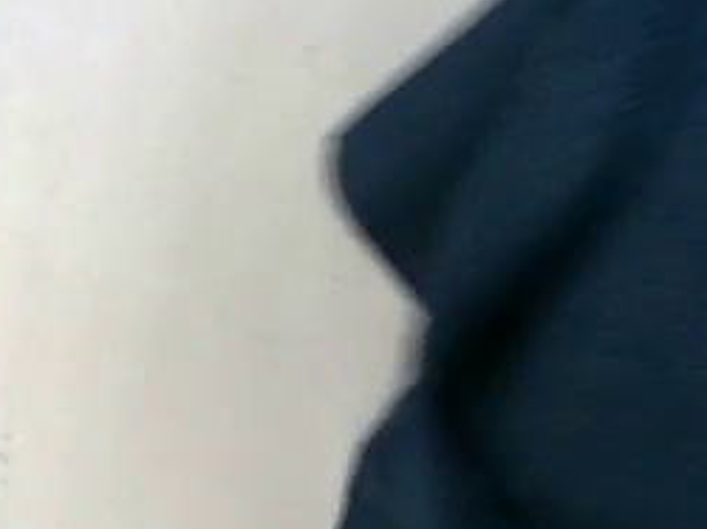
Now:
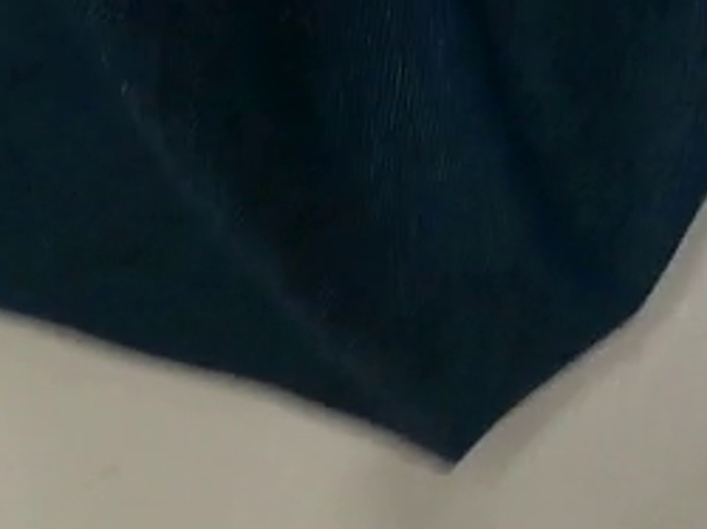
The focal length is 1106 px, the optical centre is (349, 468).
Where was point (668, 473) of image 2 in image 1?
out of view
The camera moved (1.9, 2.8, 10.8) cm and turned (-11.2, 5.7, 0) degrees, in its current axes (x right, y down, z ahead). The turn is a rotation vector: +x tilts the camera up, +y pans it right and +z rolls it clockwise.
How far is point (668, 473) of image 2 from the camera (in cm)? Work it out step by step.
In image 1: out of view, so can't triangulate
Depth by eye ≈ 23.6 cm
